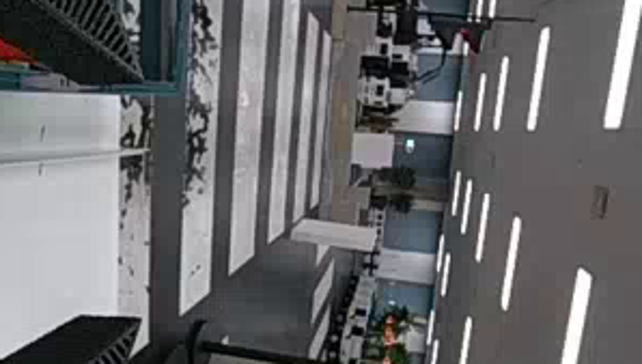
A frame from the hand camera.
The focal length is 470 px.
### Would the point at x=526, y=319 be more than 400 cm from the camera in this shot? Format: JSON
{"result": true}

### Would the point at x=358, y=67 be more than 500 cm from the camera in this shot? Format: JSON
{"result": true}

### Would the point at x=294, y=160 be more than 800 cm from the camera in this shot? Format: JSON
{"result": false}

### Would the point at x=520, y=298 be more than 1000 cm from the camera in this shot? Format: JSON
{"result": false}

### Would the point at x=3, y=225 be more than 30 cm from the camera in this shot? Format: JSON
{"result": true}

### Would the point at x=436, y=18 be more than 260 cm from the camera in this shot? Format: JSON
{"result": true}

